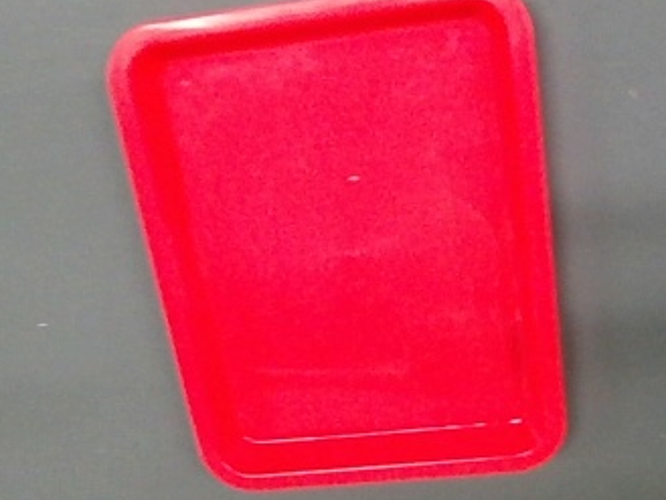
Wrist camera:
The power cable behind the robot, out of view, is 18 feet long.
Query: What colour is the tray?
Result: The tray is bright red.
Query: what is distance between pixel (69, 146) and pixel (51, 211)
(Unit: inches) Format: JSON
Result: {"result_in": 1.9}
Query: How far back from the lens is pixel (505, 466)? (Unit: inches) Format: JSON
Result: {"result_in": 21.1}
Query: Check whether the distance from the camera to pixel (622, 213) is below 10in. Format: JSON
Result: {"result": false}
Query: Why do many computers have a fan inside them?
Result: A fan moves air through the computer to keep its parts from overheating.
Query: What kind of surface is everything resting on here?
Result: A plain grey surface
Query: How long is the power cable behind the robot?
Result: 18 feet
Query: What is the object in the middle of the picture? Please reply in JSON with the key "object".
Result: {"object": "tray"}
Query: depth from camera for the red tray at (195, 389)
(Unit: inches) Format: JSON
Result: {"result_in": 22.5}
